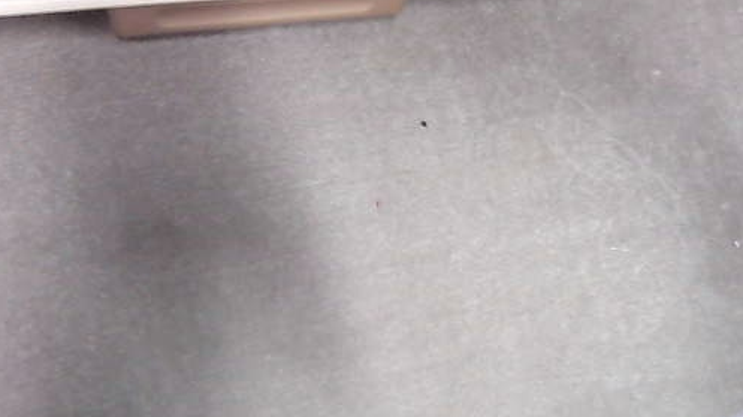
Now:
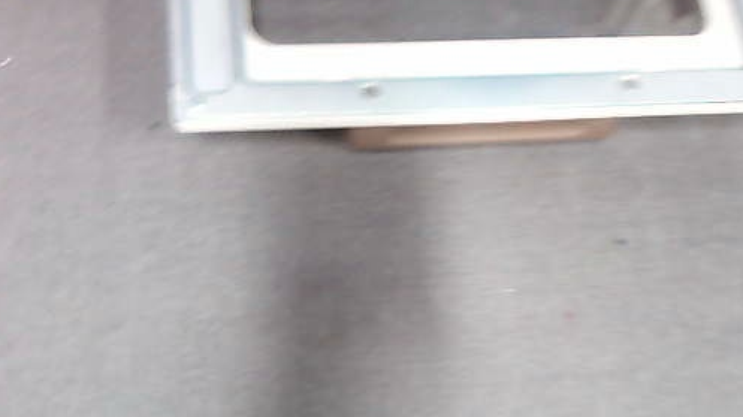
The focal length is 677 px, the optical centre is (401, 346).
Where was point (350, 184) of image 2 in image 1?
[124, 79]
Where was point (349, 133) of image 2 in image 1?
[110, 17]
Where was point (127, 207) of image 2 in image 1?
out of view
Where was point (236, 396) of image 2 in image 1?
[25, 327]
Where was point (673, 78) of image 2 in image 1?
out of view
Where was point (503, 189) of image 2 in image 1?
[296, 74]
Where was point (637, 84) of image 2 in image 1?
out of view
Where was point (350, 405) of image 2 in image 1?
[159, 321]
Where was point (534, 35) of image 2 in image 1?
out of view
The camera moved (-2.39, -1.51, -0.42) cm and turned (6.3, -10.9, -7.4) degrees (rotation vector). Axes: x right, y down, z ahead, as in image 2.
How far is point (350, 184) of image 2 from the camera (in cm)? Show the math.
Match in image 1: (124, 79)
Lens distortion: small
Corrected for the turn = (124, 79) rotated by (-6.3, 10.9, 7.4) degrees = (300, 151)
Disparity in x = 300 - 350 = -50 px
Pixels from centre = 300 - 401 = -101 px
Depth = (focal length × move right - pixels from centre × move ahead) / disparity = (677 × (-2.39) - (-101) × (-0.42)) / (-50) = (-1618.03 - 42.42) / (-50) = -1660.45 / (-50) = 33.2 cm
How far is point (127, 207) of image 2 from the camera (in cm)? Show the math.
Match in image 1: out of view, so can't triangulate
Depth by eye ≈ 32.5 cm
